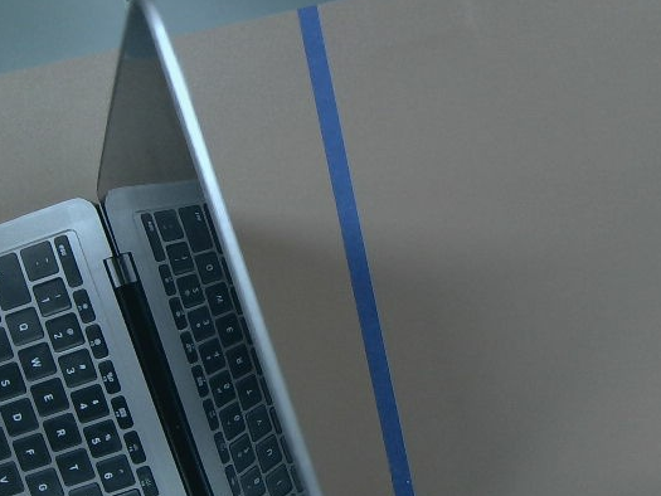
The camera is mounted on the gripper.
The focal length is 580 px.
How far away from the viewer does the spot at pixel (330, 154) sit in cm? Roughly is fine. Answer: about 30 cm
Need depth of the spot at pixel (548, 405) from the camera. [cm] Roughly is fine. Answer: about 30 cm
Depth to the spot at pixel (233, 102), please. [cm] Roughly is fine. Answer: about 30 cm
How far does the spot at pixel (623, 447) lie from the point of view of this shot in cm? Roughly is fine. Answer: about 30 cm
